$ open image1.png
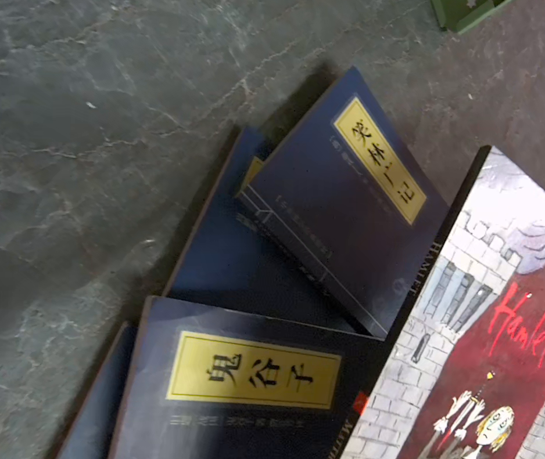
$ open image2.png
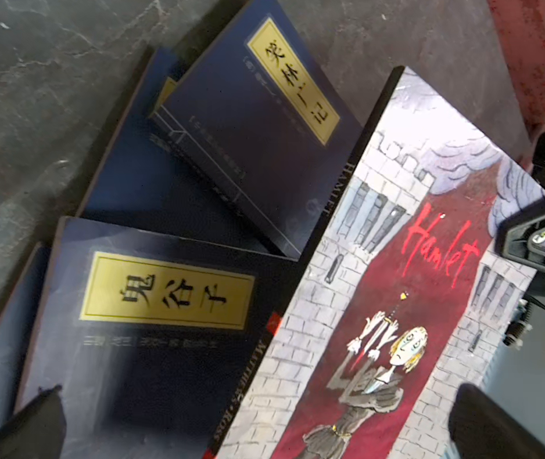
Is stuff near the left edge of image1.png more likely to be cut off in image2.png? yes
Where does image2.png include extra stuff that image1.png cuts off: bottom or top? bottom
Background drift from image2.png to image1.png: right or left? right
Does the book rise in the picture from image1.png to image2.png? yes
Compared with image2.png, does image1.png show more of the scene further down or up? up
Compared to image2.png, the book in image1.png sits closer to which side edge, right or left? right
